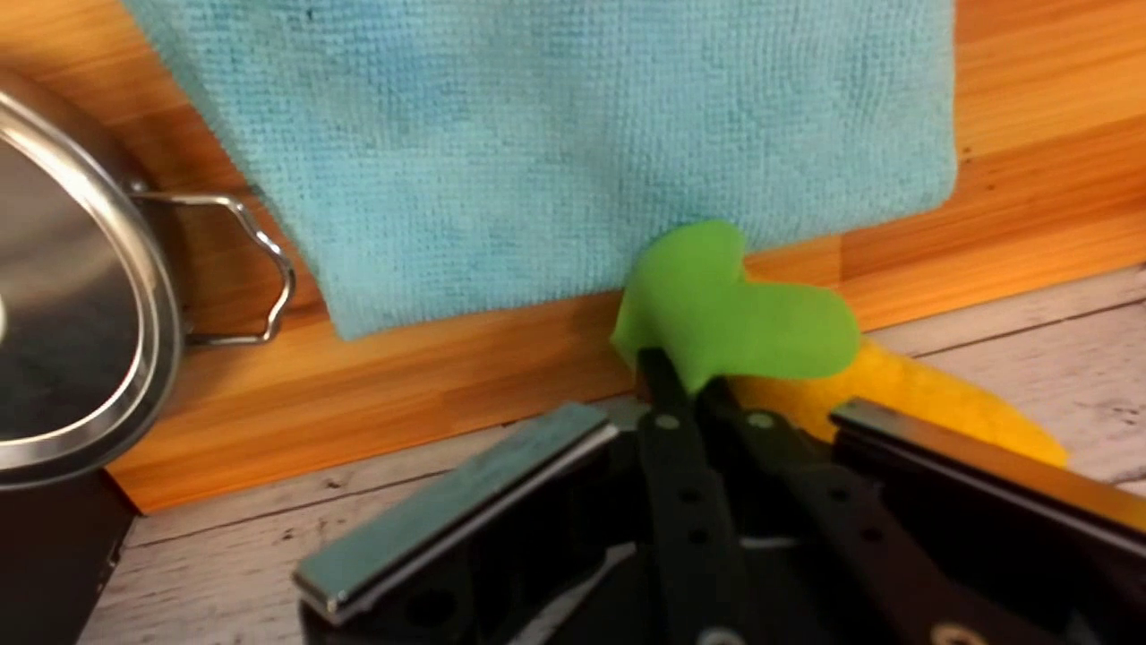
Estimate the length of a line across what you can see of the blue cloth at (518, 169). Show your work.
Actual size ≈ 16.1 cm
Edges: (240, 169), (954, 169)
Size in the image = 954 - 240 = 714 px
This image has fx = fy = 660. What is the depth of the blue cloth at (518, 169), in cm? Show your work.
Depth = focal length · actual size / size in the image = 660 · 16.1 / 714 = 14.9 cm
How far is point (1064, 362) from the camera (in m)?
0.17
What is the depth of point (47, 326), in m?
0.14
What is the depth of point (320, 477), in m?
0.19
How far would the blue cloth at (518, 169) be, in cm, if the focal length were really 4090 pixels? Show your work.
Depth = focal length · actual size / size in the image = 4090 · 16.1 / 714 = 92.2 cm
